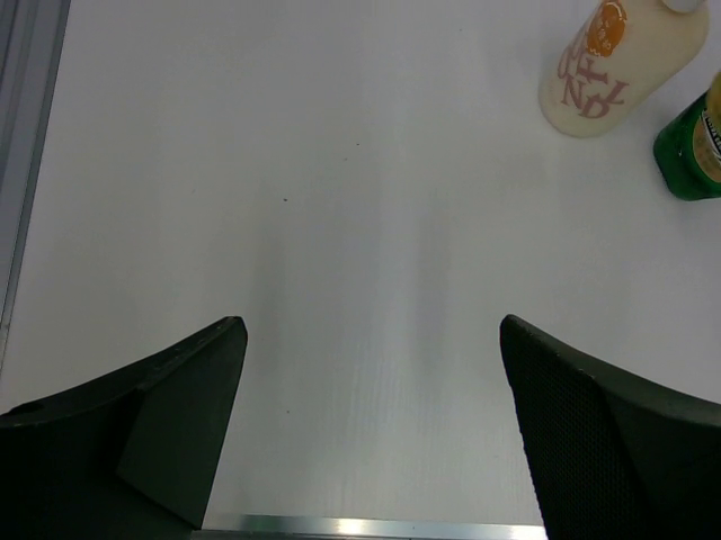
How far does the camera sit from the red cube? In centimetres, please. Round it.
Not found
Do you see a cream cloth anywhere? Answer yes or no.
No
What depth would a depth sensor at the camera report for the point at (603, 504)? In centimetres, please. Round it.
About 8 cm
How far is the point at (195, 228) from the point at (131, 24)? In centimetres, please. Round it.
About 21 cm
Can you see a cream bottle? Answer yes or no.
Yes
